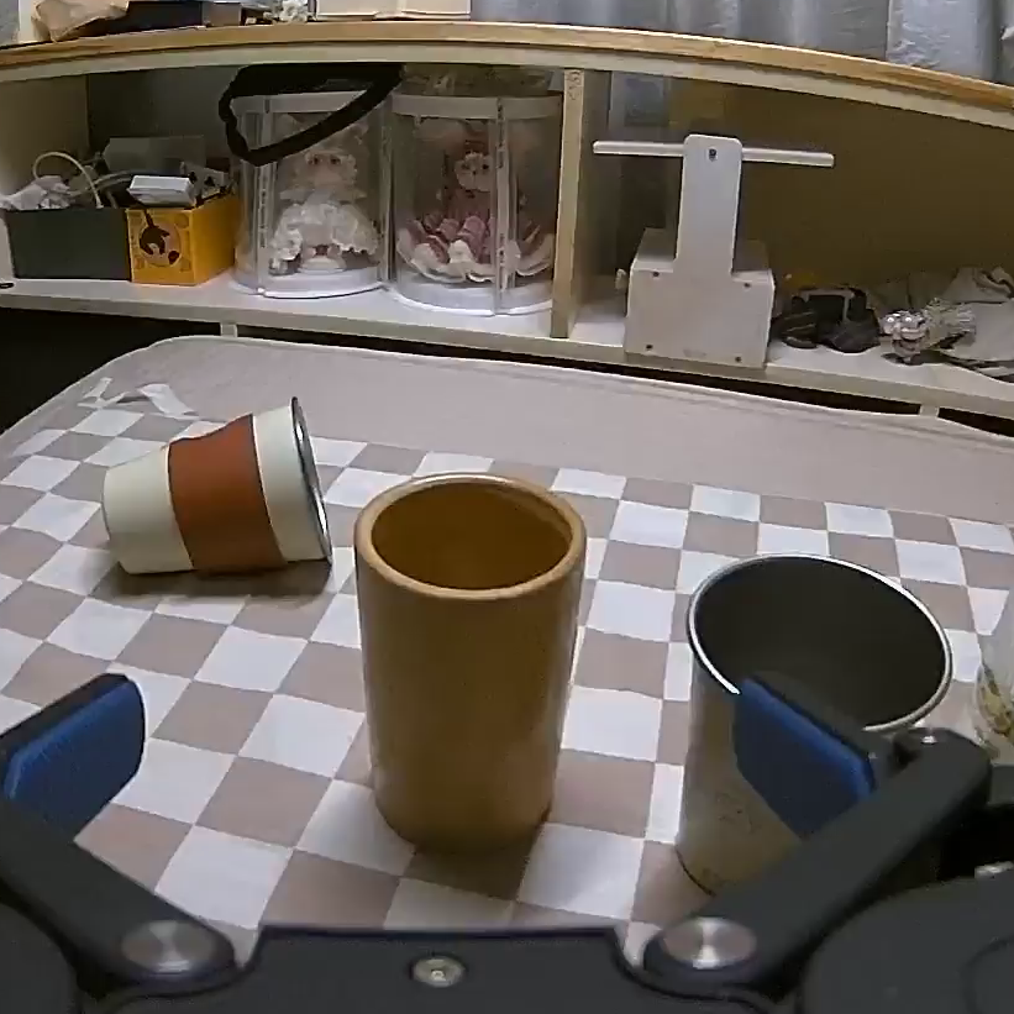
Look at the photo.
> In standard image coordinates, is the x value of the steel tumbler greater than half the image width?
yes
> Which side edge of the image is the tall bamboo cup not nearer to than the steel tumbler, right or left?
right
